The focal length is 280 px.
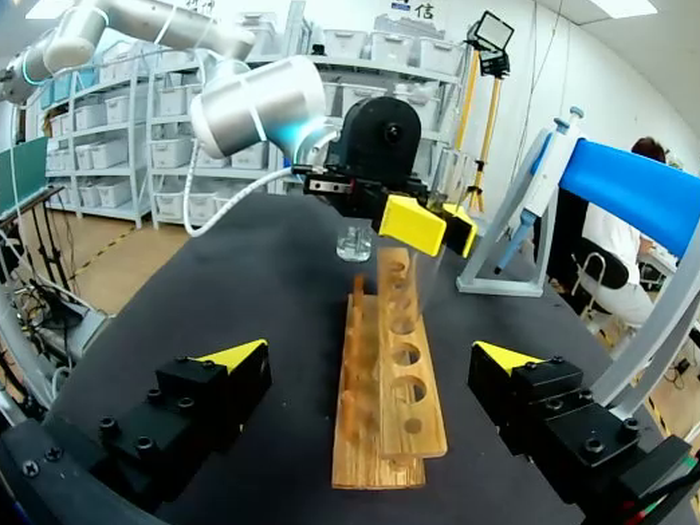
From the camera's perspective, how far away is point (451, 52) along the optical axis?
1.38 m

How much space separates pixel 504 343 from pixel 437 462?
0.19 m

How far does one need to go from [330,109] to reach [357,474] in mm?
1949

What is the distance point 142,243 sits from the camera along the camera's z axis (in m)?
1.86

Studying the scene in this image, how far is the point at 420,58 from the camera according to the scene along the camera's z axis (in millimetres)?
1442

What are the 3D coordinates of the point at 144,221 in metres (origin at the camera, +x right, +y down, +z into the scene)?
(-2.004, -0.356, 2.190)

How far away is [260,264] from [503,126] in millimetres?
2499

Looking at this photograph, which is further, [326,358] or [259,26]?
[259,26]

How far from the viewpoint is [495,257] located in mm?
535

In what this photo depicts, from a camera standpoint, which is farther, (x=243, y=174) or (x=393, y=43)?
(x=243, y=174)

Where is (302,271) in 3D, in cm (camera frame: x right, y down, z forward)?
(-7.3, 1.3, 42.8)

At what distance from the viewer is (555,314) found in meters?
0.37

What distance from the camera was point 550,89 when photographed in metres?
1.79

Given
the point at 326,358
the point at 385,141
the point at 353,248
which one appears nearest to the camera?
the point at 385,141

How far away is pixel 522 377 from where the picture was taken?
67 millimetres

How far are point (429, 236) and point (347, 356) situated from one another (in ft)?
0.53

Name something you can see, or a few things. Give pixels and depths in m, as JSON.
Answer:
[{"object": "rack", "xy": [390, 381], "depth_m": 0.164}]

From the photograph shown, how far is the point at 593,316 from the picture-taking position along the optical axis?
1.00 metres
